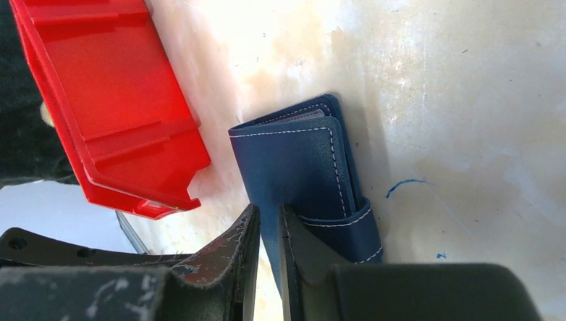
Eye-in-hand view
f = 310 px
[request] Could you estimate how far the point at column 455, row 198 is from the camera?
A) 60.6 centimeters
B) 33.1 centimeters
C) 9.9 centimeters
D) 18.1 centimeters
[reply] C
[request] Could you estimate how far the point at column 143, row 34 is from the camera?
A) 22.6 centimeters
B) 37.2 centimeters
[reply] A
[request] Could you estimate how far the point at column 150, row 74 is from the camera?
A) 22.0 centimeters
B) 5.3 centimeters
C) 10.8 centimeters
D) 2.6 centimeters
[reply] A
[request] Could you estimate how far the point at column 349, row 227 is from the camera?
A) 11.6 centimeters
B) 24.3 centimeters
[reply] A
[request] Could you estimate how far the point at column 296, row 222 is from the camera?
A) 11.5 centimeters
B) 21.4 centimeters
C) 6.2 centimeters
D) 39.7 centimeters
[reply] A
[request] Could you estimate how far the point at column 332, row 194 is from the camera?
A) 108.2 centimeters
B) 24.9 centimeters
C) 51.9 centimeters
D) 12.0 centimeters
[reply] D
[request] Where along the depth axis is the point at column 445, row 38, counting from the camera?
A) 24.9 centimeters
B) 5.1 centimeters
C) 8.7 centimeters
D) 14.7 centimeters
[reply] C
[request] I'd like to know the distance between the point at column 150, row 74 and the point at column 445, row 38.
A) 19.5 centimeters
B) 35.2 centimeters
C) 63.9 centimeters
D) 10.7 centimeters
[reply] A
